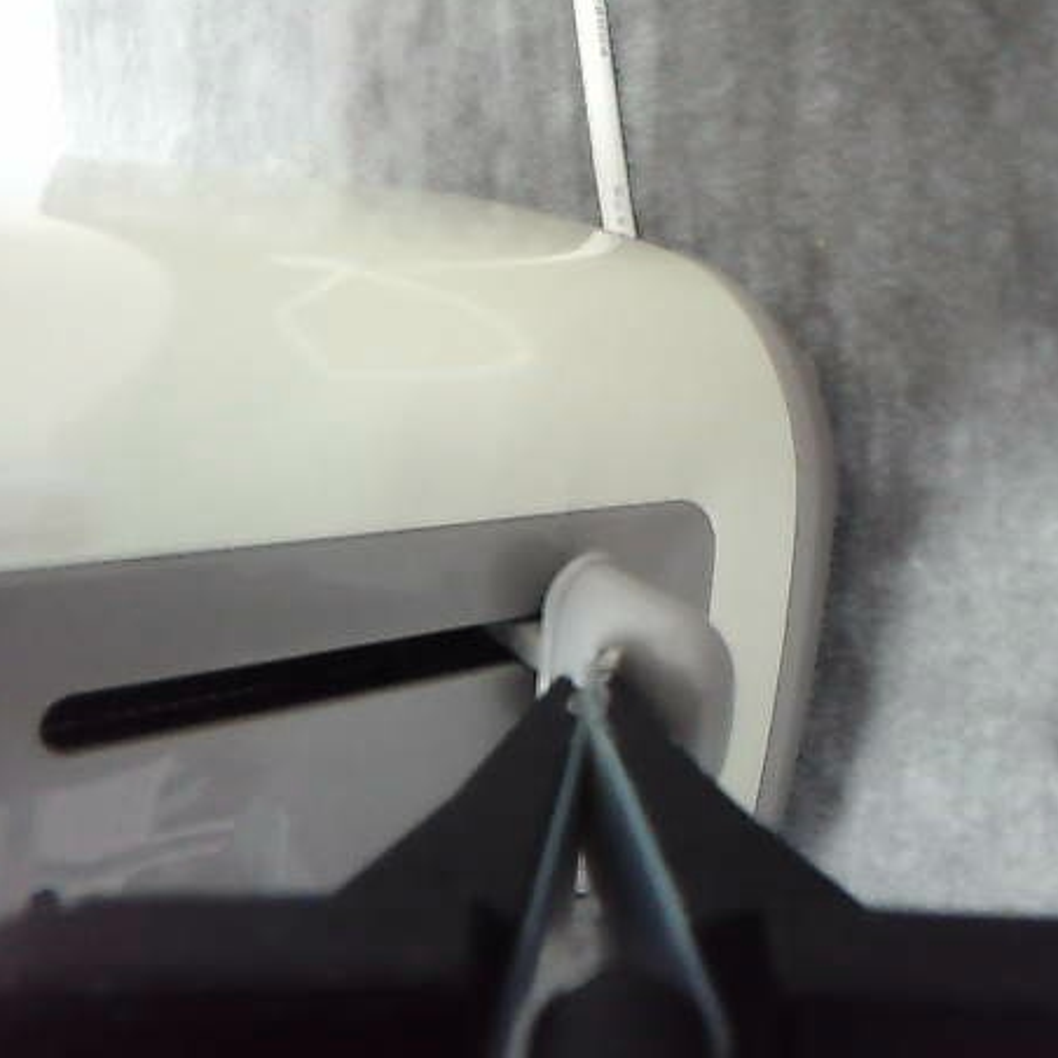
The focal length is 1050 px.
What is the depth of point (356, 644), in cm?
12.9
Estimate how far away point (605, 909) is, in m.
0.112
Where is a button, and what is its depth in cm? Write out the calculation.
Position in the image: (637, 640)
Endpoints: (543, 611), (733, 698)
Apparent span = √((733 − 543)² + (698 − 611)²) = 209 px
Actual span ≈ 2.8 cm
Depth = focal length × actual span ÷ apparent span = 1050 × 2.8 ÷ 209 = 14.1 cm
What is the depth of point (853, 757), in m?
0.193
